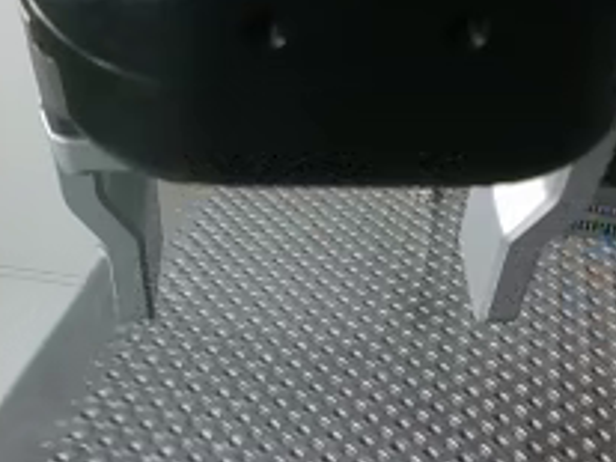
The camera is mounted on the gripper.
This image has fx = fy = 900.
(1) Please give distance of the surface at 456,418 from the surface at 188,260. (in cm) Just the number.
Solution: 26.0
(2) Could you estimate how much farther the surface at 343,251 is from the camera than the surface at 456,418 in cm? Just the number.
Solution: 15.7
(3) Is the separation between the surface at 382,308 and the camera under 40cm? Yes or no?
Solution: No.
